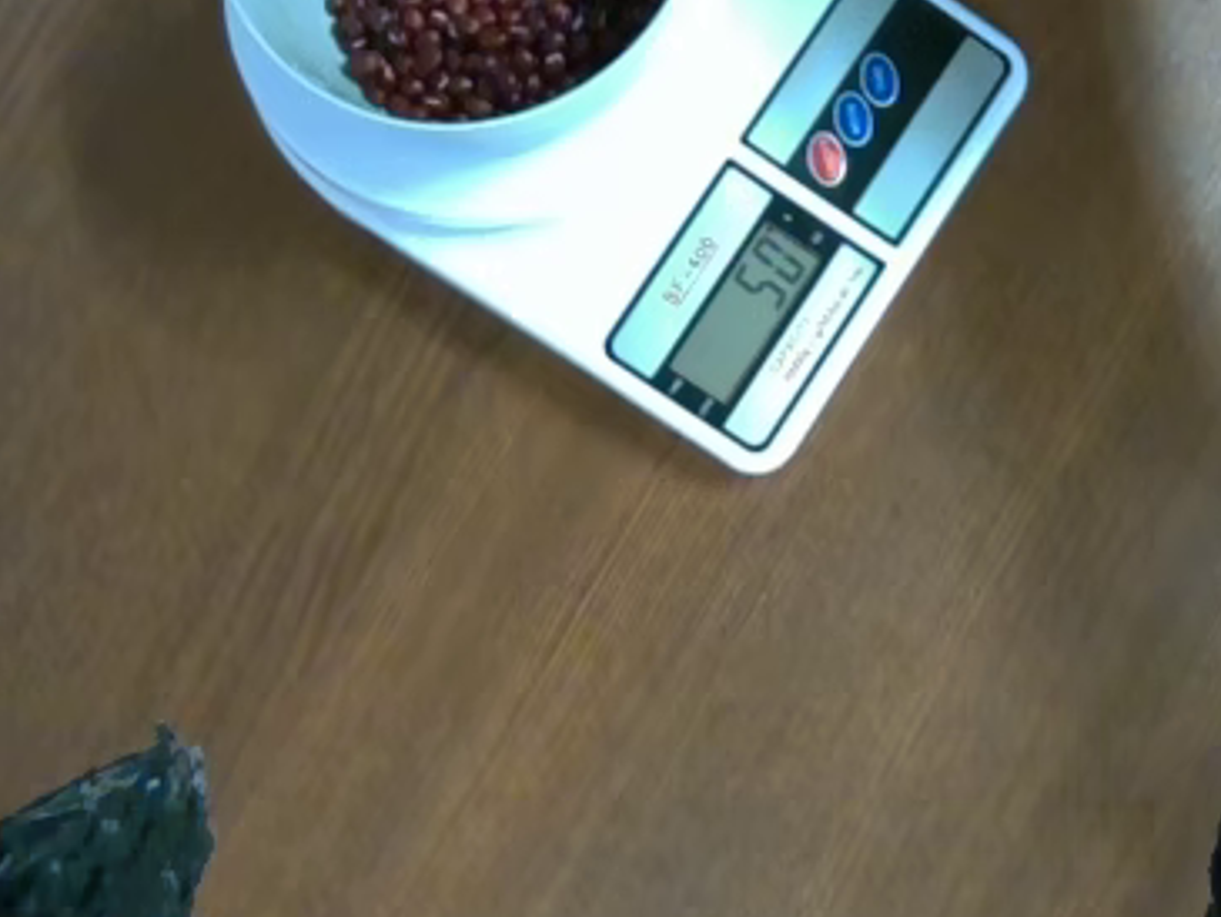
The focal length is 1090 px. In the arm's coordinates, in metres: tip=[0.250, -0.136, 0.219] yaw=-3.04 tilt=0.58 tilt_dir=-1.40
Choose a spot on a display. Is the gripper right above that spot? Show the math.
Display: at (767, 282)
Spot straight below the gripper: (759, 648)
Error right in the image ≈ 0.002 m
Error up in the image ≈ 0.105 m
Image right, in the arm's axes = (cos(yaw), sin(yaw)) = (cos(-3.04), sin(-3.04)) = (-0.995, -0.101)
Image up, in the arm's axes = (-sin(yaw), cos(yaw)) = (0.101, -0.995)
Move = error right * image right + error up * image up = 0.002 * (-0.995, -0.101) + 0.105 * (0.101, -0.995) = (0.009, -0.105) m
Target = tip + move = (0.250, -0.136) + (0.009, -0.105) = (0.259, -0.241) m
Length of the move = sqrt(0.009^2 + (-0.105)^2) = 0.105 m
Lined up (within 0.02 m)? 0.105 >= 0.02, so no
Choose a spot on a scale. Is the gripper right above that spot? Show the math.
Scale: at (781, 158)
Spot straight below the gripper: (759, 648)
Error right in the image ≈ 0.006 m
Error up in the image ≈ 0.142 m
Image right, in the arm's axes = (cos(yaw), sin(yaw)) = (cos(-3.04), sin(-3.04)) = (-0.995, -0.101)
Image up, in the arm's axes = (-sin(yaw), cos(yaw)) = (0.101, -0.995)
Move = error right * image right + error up * image up = 0.006 * (-0.995, -0.101) + 0.142 * (0.101, -0.995) = (0.008, -0.142) m
Target = tip + move = (0.250, -0.136) + (0.008, -0.142) = (0.258, -0.278) m
Length of the move = sqrt(0.008^2 + (-0.142)^2) = 0.142 m
Lined up (within 0.02 m)? 0.142 >= 0.02, so no
